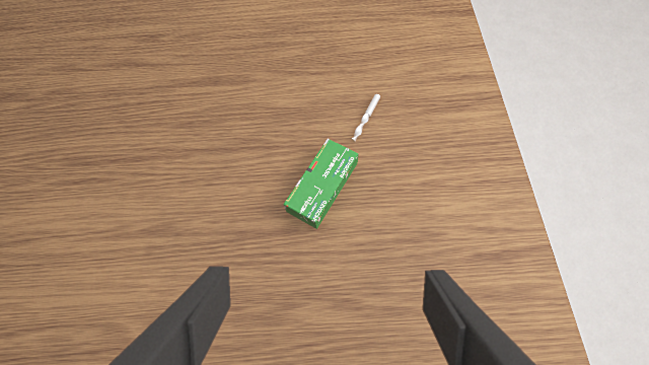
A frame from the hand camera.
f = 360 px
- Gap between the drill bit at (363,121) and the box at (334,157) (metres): 0.024 m
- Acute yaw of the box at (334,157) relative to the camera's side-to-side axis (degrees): 59 deg
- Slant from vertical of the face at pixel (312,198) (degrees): 90 deg
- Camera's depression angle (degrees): 66 deg
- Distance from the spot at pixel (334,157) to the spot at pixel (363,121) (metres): 0.078 m
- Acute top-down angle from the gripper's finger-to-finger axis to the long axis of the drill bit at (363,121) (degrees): 64 deg
